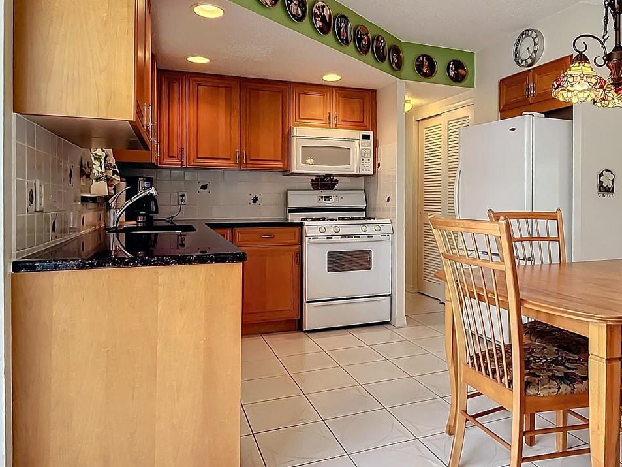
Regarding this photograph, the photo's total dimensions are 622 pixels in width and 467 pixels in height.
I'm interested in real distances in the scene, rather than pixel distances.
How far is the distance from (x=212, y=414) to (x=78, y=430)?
1.22 ft

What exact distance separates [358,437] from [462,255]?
0.99 m

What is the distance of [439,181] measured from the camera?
200 inches

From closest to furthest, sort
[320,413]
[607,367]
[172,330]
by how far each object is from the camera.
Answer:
[607,367], [172,330], [320,413]

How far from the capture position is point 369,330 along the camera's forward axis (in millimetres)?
4170

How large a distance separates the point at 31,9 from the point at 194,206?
3108 mm

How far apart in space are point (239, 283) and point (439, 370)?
6.10ft

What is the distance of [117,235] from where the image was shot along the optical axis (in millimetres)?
2971

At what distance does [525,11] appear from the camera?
3364 mm

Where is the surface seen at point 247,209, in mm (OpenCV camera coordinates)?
(-551, -205, 4692)

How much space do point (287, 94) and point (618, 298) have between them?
338 cm

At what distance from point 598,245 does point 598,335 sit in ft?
7.03

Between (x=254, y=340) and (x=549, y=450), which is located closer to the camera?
(x=549, y=450)

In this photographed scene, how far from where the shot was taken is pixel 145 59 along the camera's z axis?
6.92ft

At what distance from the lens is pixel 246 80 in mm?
4314

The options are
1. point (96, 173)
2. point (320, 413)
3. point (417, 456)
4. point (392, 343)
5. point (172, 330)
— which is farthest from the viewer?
point (392, 343)

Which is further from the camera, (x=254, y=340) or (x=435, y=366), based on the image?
(x=254, y=340)

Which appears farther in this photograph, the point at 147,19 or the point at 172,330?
the point at 147,19

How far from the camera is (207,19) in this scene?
2919 mm

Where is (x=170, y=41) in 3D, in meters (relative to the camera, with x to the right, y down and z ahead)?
(-0.87, -1.21, 3.38)

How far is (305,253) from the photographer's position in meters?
4.15

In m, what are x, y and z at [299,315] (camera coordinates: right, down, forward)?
(-0.07, 0.68, 4.24)

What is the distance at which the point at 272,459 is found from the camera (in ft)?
6.79
